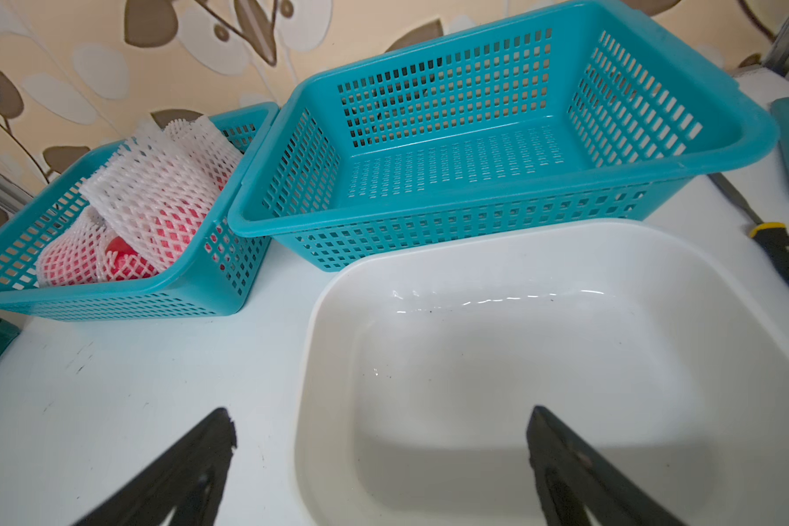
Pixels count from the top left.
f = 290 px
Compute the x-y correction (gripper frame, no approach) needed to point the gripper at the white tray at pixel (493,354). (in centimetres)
It's 8.9 cm right and 7.2 cm down.
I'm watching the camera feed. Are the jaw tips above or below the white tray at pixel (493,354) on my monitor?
The jaw tips appear below the white tray at pixel (493,354) in the photo.
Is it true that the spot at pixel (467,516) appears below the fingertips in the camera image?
Yes.
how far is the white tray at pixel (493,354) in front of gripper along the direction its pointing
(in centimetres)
10.7 cm or so.
